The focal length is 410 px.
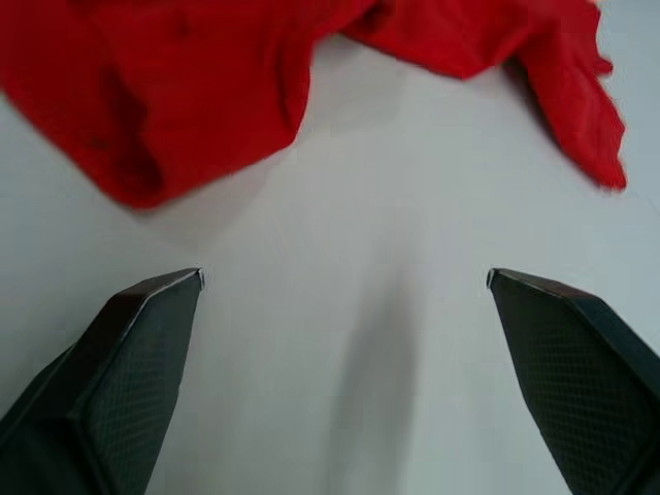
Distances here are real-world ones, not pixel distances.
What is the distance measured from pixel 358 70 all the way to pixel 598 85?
0.166m

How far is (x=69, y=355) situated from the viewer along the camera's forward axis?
6.1 cm

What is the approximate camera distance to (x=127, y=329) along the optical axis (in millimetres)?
65

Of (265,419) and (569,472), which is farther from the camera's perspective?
(265,419)

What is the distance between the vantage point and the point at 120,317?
67mm

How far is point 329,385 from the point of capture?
0.107 meters

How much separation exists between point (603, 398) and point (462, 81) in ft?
0.558

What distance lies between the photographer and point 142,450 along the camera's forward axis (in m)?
0.068

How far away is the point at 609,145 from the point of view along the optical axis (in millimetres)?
221

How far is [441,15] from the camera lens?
0.641ft

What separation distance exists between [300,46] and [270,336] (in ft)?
0.305

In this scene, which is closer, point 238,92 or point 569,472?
point 569,472

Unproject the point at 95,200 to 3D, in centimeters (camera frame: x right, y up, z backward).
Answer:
(-5.8, 1.1, -9.8)

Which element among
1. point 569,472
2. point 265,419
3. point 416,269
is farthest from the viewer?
point 416,269

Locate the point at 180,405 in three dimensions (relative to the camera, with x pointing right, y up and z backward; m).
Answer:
(-0.033, -0.035, -0.088)

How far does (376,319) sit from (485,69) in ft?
0.509

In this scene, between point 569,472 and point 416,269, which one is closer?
point 569,472

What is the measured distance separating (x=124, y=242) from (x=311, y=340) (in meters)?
0.054

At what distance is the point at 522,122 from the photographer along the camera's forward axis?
202 millimetres

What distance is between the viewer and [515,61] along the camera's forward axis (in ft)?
0.749

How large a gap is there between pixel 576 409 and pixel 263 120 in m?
0.107

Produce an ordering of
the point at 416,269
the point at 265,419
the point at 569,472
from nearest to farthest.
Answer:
the point at 569,472 → the point at 265,419 → the point at 416,269

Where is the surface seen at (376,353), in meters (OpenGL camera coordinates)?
(0.013, -0.031, -0.116)
